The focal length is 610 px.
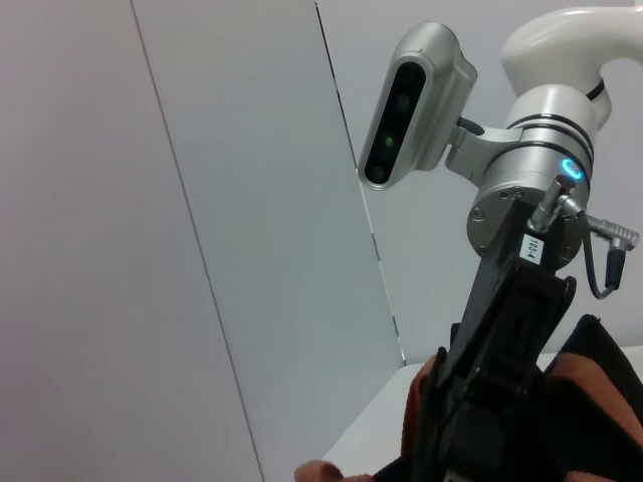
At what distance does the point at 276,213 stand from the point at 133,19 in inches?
10.47

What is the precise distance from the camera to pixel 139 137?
21.69 inches

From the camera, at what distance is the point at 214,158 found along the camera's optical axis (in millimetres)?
641

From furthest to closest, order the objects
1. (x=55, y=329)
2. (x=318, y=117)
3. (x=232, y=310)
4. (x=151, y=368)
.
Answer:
(x=318, y=117) > (x=232, y=310) > (x=151, y=368) > (x=55, y=329)

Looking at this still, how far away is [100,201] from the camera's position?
0.502 m

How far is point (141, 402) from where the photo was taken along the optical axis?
0.510 metres

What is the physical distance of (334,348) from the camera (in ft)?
2.637

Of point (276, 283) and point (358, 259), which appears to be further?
point (358, 259)

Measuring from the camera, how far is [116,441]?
483mm

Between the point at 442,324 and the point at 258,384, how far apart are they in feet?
1.271

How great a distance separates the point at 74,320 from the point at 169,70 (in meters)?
0.267

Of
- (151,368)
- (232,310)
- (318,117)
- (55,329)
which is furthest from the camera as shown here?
(318,117)

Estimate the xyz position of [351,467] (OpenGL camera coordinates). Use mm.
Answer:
(42, -258, -709)

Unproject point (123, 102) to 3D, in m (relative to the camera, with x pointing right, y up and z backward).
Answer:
(-0.168, 0.124, -0.539)

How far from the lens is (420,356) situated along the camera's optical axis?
0.973m

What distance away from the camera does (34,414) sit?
426 mm

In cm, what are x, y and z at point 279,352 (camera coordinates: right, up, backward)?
(-4.0, -12.4, -69.4)

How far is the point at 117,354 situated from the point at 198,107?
0.269 metres

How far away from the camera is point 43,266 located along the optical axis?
44.8 centimetres

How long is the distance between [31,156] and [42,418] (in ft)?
0.618

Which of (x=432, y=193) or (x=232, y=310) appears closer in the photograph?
(x=232, y=310)

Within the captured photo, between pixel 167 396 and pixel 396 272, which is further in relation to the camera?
pixel 396 272

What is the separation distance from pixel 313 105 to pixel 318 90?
33 mm
